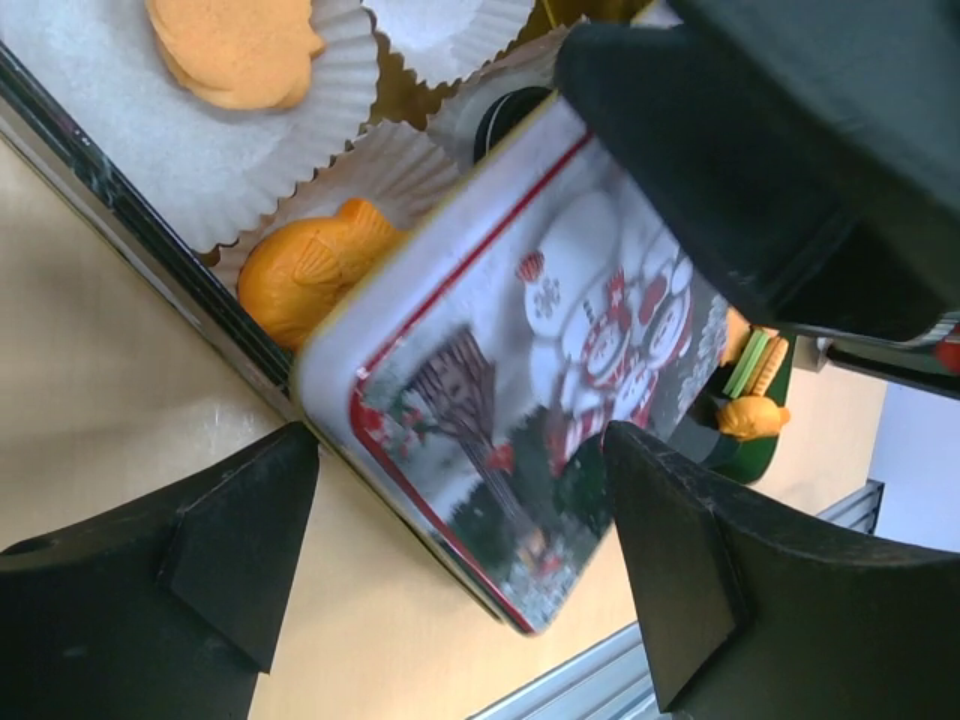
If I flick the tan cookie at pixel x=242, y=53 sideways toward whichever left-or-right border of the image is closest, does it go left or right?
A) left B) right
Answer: A) left
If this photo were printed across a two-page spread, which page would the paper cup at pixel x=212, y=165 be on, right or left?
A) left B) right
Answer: A) left
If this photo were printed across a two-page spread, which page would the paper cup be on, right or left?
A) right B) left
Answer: B) left
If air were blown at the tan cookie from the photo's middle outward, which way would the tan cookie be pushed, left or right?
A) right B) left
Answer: B) left
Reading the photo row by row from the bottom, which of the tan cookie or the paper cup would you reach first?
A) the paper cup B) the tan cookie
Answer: A) the paper cup
